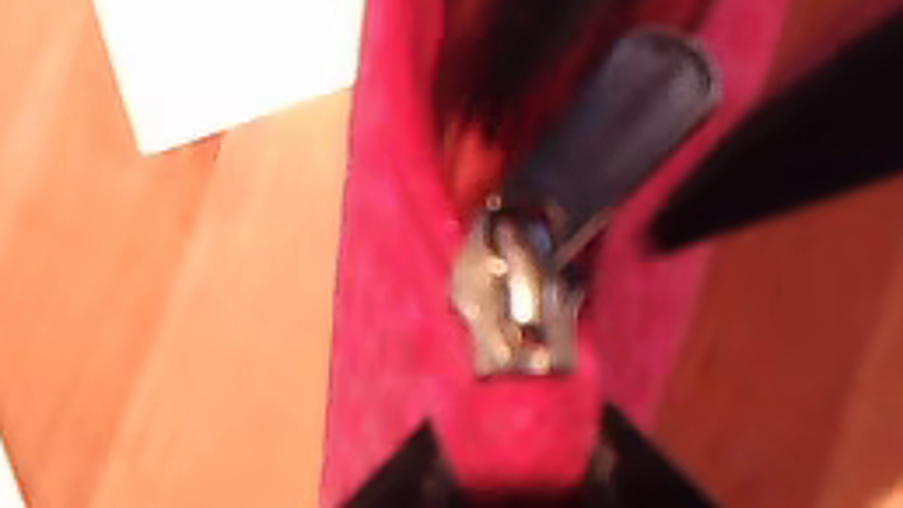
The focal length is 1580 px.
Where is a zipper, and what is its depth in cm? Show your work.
Position in the image: (649, 92)
Endpoints: (477, 374), (668, 31)
Apparent size = √((668 - 477)² + (374 - 31)²) = 393 px
Real size ≈ 3.1 cm
Distance = focal length · real size / apparent size = 1580 · 3.1 / 393 = 12.5 cm
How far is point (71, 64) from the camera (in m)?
0.343
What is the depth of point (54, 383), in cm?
33.6
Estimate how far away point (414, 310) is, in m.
0.138
